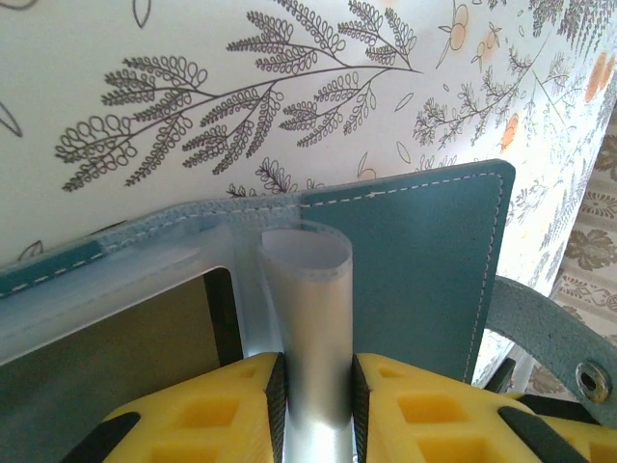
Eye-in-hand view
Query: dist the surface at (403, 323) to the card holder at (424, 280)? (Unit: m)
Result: 0.015 m
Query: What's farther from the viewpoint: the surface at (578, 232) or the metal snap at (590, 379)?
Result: The surface at (578, 232)
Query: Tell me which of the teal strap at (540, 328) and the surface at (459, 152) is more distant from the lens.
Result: The surface at (459, 152)
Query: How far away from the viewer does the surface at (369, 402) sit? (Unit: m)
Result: 0.070 m
